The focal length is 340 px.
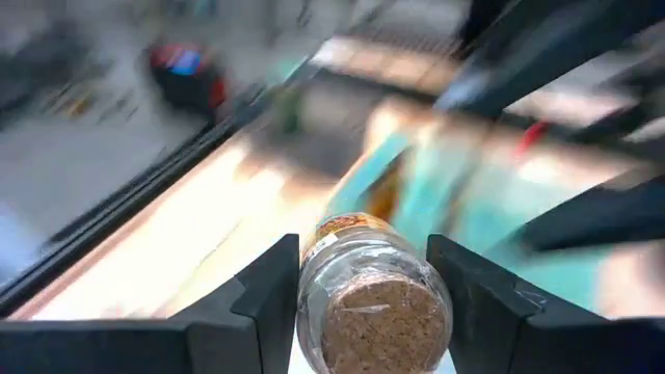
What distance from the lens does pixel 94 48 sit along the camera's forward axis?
9.008ft

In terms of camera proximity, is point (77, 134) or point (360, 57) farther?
point (77, 134)

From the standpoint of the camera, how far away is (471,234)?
1.366ft

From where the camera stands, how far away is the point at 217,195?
1.536 feet

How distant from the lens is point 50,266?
0.368 metres

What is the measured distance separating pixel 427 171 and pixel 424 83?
264mm

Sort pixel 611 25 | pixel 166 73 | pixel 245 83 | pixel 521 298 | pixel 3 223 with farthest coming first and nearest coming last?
pixel 245 83, pixel 166 73, pixel 3 223, pixel 611 25, pixel 521 298

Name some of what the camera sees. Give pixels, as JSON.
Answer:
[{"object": "clear greyish spice shaker", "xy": [371, 305]}]

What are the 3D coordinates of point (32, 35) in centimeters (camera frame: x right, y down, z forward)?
(-252.0, -128.4, 277.9)

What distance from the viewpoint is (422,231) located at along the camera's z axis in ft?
1.382

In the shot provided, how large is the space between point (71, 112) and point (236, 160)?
2.340m

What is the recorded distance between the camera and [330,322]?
7.2 centimetres

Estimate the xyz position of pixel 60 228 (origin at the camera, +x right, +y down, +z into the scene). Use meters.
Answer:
(-1.245, 0.172, 1.509)

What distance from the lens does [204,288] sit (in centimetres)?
36.9

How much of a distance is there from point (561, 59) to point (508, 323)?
88mm

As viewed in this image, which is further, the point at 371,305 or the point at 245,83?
the point at 245,83

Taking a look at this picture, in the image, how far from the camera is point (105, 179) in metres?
1.738

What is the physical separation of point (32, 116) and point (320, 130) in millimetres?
2537
